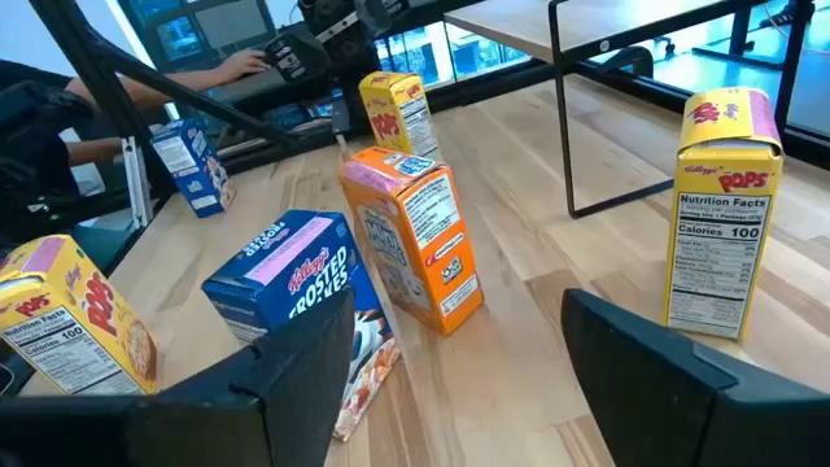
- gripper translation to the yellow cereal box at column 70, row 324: left by 0.248 m, down by 0.099 m, forward by 0.144 m
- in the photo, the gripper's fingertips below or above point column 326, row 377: above
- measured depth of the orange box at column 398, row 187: 0.246 m
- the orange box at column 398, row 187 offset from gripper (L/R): left by 0.025 m
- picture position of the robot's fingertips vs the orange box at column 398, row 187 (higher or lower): lower
